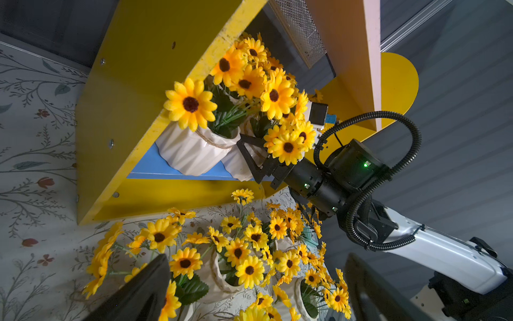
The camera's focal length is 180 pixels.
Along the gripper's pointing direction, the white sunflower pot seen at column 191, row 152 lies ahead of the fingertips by 138mm.
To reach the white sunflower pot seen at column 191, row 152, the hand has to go left.
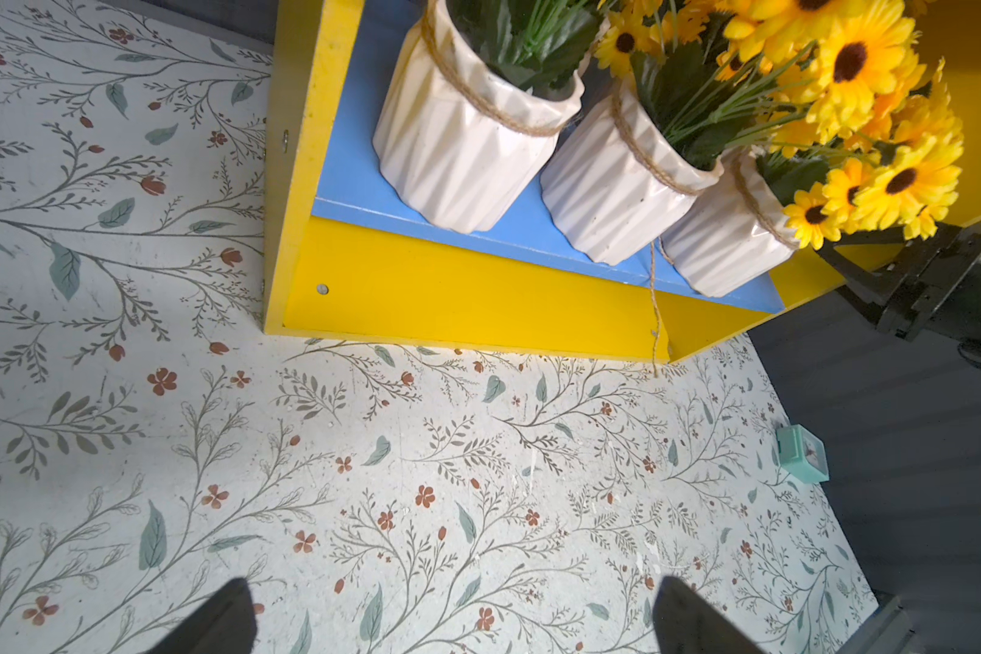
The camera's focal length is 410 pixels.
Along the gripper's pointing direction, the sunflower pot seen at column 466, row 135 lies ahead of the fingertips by 160mm.
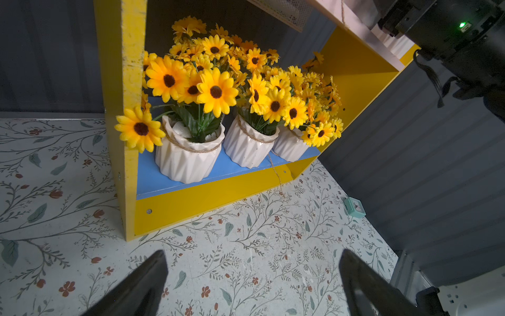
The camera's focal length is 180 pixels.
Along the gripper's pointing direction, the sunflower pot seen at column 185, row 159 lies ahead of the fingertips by 145mm.
